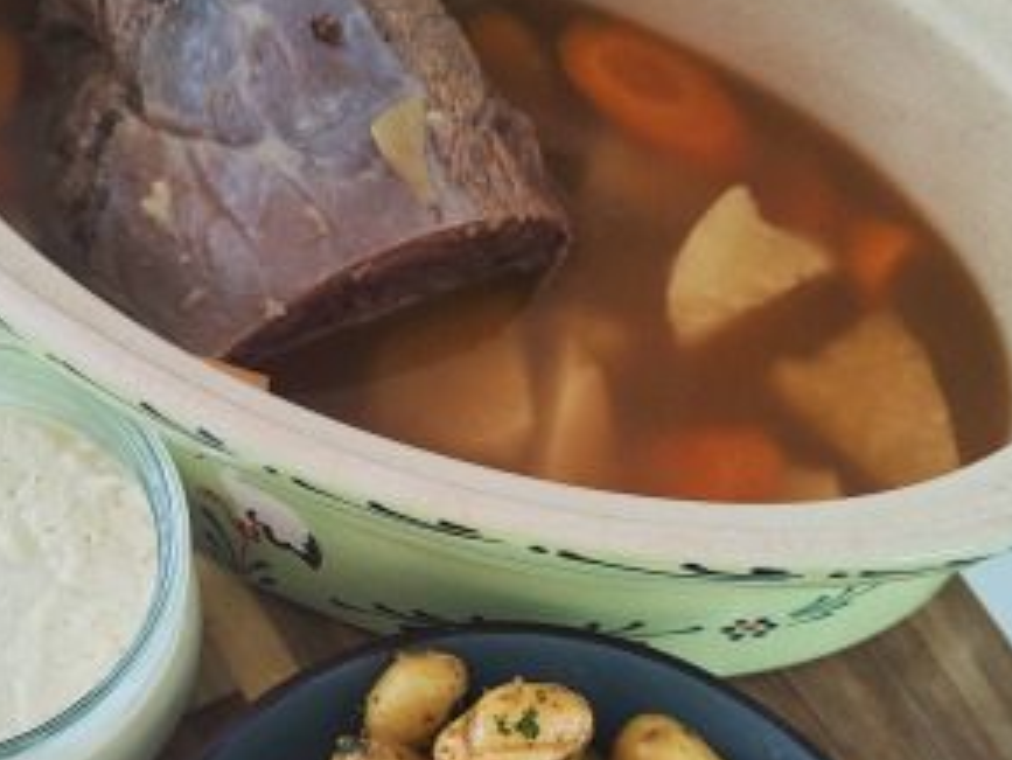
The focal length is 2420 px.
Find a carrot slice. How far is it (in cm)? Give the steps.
Pixel: (656, 92)
Opposite edges: (565, 29), (744, 152)
Size in the image = √((744 - 565)² + (152 - 29)²) = 217 px
Real size ≈ 5.3 cm
Depth = focal length × real size / size in the image = 2420 × 5.3 / 217 = 59.1 cm
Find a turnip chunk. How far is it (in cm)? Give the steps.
Pixel: (866, 411)
Opposite edges: (817, 351), (954, 467)
Size in the image = √((954 - 817)² + (467 - 351)²) = 180 px
Real size ≈ 4.1 cm
Depth = focal length × real size / size in the image = 2420 × 4.1 / 180 = 55.1 cm
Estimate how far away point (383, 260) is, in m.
0.535
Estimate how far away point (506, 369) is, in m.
0.558
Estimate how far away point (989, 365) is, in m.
0.558
